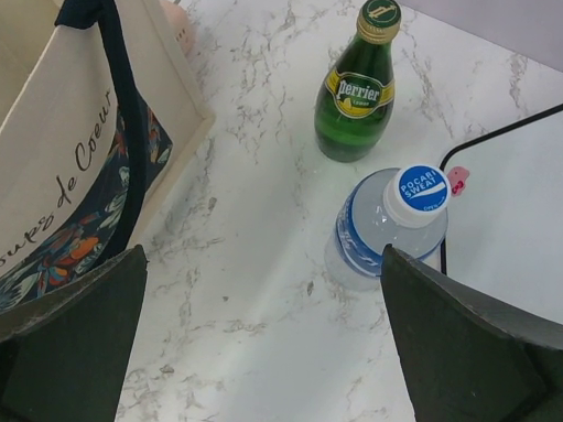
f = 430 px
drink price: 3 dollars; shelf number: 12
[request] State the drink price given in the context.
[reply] The drink price is 3 dollars.
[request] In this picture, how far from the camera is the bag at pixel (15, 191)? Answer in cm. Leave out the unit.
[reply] 20.9
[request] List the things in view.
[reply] Perrier bottle, Pocari Sweat bottle, cream bag, black cable-like strip, gripper fingers
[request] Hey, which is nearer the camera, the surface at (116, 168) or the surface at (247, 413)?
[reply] surface at (116, 168)
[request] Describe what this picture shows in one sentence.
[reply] Two dark gripper fingers reach over a white marbled surface holding a green glass bottle, a clear plastic bottle with a white cap, and a cream bag with dark trim.
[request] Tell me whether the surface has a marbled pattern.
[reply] Yes, the surface has a marbled pattern.
